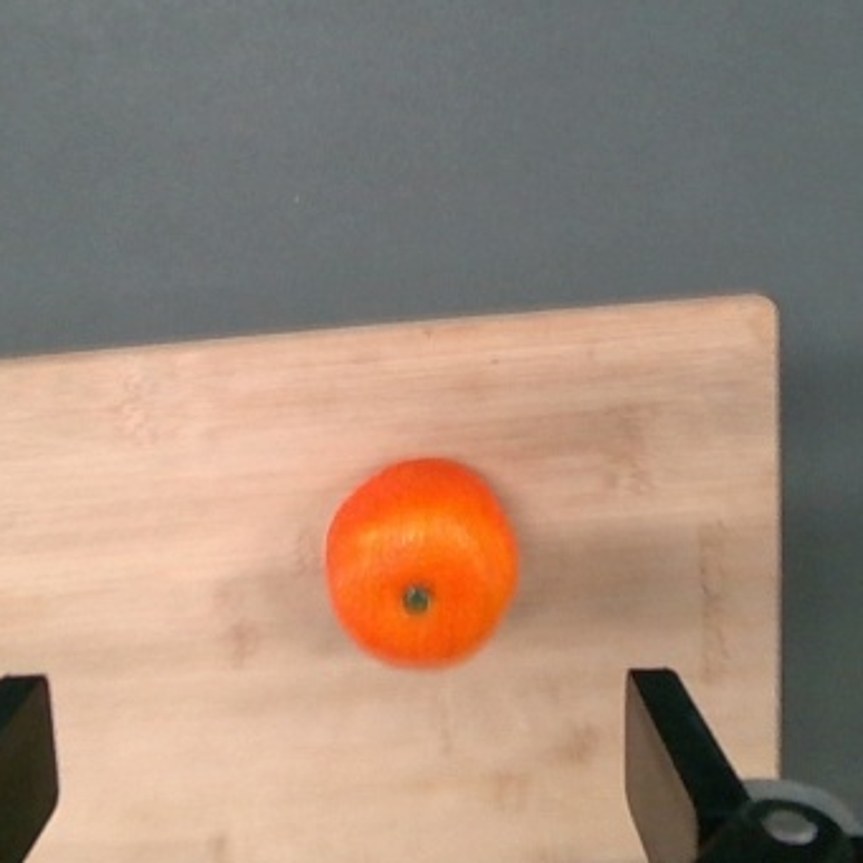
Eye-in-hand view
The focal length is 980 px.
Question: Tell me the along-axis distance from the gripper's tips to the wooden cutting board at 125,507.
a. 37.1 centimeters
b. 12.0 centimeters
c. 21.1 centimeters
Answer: c. 21.1 centimeters

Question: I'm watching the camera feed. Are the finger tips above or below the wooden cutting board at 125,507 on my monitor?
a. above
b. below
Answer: b. below

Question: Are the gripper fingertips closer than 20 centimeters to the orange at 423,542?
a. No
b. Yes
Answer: b. Yes

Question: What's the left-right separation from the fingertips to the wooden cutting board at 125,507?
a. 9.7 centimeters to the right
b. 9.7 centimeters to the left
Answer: b. 9.7 centimeters to the left

